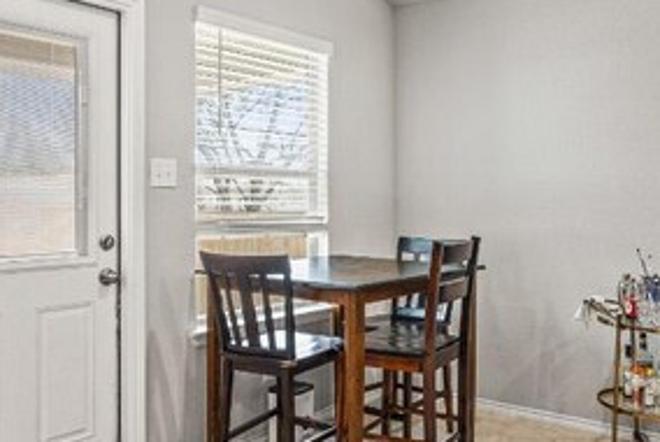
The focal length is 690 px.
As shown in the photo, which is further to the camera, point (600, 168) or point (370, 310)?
point (370, 310)

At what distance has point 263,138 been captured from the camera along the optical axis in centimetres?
362

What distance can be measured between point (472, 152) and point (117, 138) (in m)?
2.01

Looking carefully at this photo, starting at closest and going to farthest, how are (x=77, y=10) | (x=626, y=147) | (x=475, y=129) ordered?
(x=77, y=10) < (x=626, y=147) < (x=475, y=129)

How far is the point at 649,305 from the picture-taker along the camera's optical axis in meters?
3.08

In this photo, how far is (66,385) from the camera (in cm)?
291

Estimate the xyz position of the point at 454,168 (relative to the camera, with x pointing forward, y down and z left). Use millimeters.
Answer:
(4128, -322, -776)

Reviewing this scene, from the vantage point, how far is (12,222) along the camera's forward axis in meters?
2.75

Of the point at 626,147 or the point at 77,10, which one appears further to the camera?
the point at 626,147

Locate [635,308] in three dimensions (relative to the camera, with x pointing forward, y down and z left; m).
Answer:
(3.00, 0.40, -1.41)

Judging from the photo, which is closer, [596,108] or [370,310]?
[596,108]

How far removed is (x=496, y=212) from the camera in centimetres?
394

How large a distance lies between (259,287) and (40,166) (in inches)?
37.5

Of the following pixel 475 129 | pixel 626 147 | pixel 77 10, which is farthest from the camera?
pixel 475 129

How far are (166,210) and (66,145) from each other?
486 mm

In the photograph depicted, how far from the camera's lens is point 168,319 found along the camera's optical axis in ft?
10.4

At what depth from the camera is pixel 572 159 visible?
3.61m

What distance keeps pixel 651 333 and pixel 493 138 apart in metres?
1.44

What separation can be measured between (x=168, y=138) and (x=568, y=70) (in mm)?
2102

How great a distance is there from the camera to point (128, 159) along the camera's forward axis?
301 centimetres

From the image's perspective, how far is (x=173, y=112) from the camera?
10.4 feet

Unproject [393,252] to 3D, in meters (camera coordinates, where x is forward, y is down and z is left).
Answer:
(4.42, 0.20, -0.43)

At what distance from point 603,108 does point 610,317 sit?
1.14 meters
